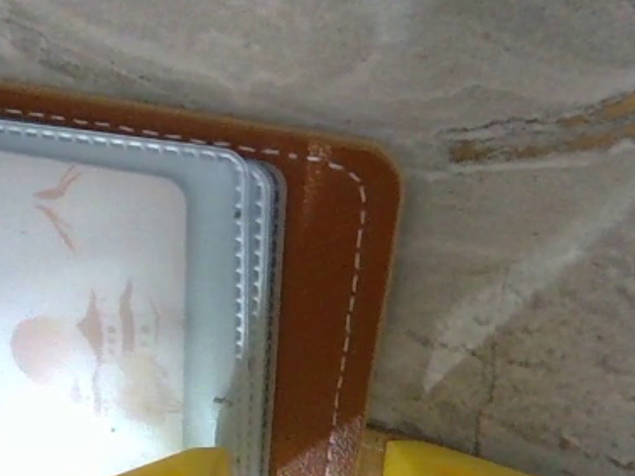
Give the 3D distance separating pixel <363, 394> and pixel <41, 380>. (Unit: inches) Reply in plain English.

Around 1.8 inches, point to point.

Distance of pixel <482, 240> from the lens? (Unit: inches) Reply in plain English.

Somewhere near 3.0 inches.

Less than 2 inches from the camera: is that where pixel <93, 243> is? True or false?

false

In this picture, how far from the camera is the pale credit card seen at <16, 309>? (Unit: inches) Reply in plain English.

3.4 inches from the camera.

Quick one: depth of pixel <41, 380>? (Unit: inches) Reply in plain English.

Roughly 3.6 inches.

